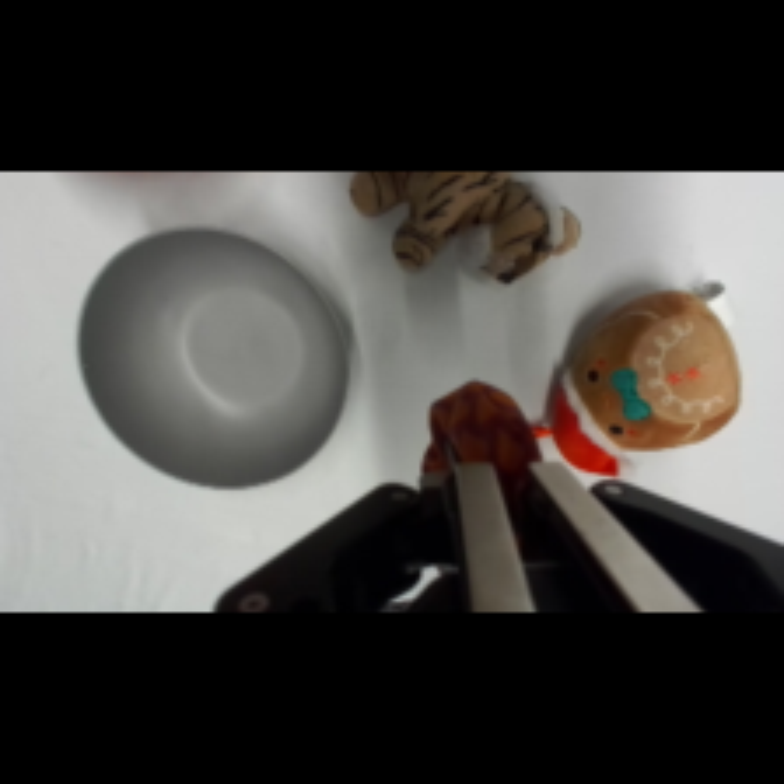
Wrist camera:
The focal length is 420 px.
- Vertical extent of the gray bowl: 5.5 centimetres
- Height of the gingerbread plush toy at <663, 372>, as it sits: 7.8 centimetres
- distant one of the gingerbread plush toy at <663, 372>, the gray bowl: The gray bowl
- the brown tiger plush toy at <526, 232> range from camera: 26.2 centimetres
